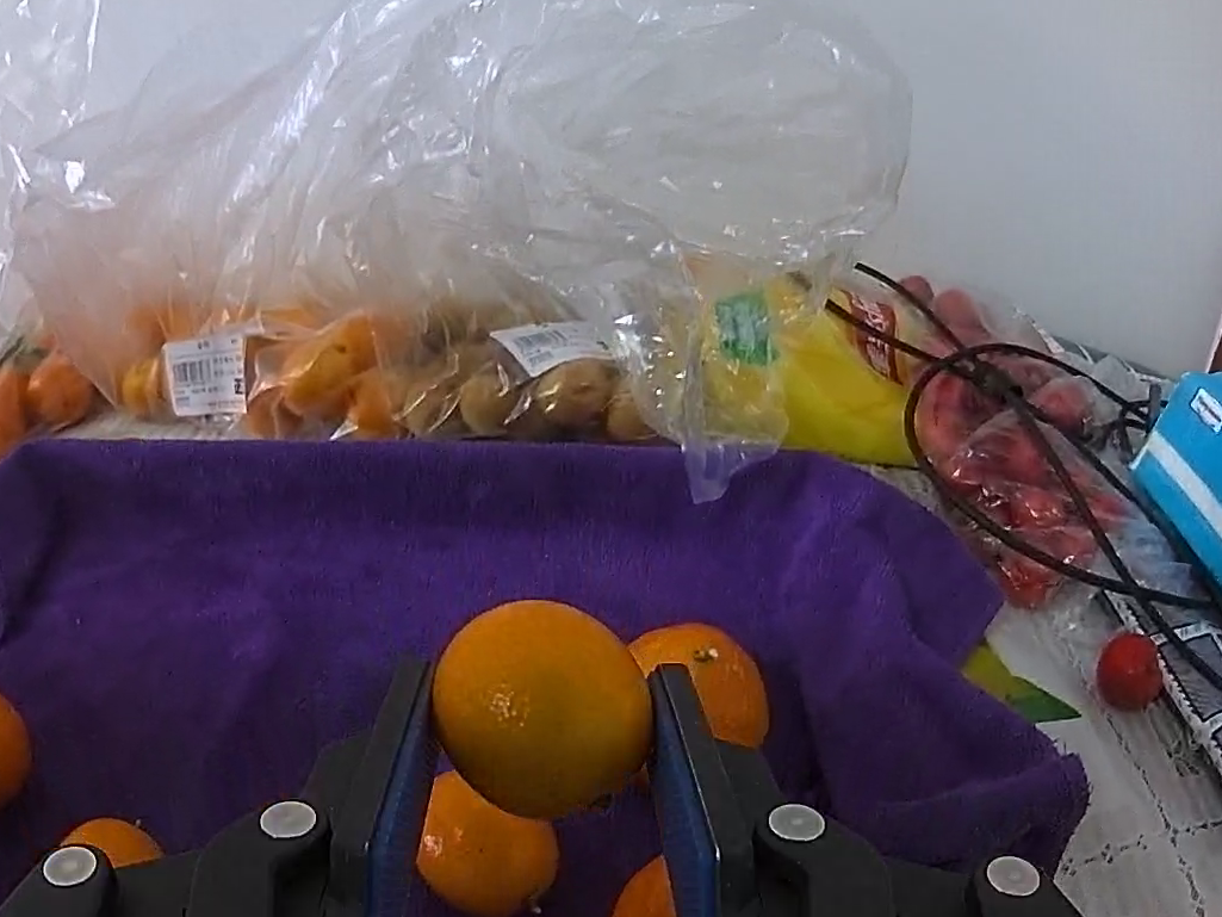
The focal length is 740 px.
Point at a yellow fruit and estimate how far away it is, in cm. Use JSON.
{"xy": [544, 714], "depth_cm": 9.8}
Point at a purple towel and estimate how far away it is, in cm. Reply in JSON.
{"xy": [186, 618], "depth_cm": 22.9}
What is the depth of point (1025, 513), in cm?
22.9
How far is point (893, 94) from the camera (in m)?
0.12
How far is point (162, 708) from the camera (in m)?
0.20
